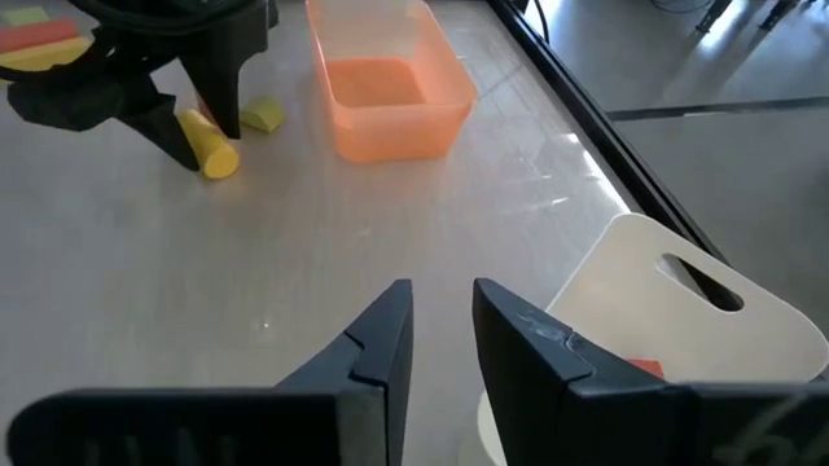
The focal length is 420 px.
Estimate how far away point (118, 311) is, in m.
0.273
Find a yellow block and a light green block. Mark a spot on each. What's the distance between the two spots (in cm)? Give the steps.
Yellow block: at (216, 154), depth ~ 33.4 cm
Light green block: at (263, 114), depth ~ 37.9 cm
Difference across the image ~ 4.9 cm
Depth difference = 37.9 - 33.4 = 4.5 cm
Total distance = sqrt(difference across the image**2 + depth difference**2) = sqrt(4.9**2 + 4.5**2) = 6.7 cm
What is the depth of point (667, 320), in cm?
29.8
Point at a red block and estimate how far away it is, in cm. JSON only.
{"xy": [35, 34], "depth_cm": 37.8}
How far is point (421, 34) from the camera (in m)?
0.445
